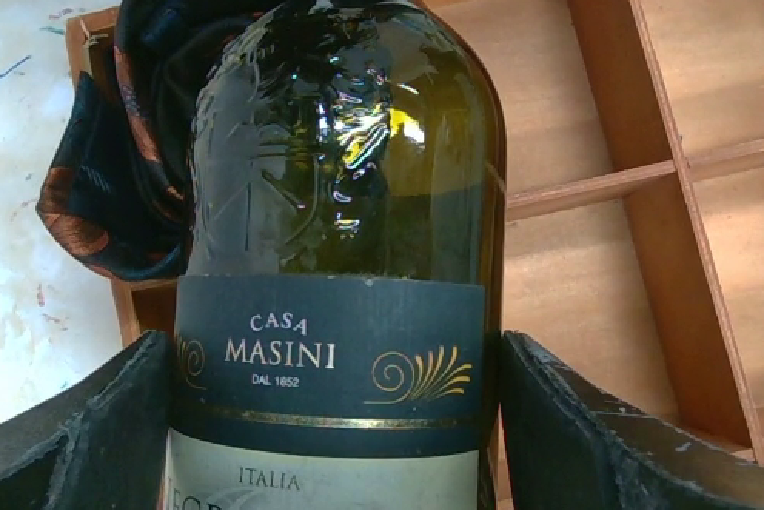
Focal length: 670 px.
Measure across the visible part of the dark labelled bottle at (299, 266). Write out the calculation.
Physical span ~ 6.2 cm
Edge pixels: (190, 263), (499, 273)
Span in the image = sqrt((499 - 190)**2 + (273 - 263)**2) = 309 px
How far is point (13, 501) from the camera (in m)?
0.07
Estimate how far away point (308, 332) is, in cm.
11.7
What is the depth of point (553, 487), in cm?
11.1
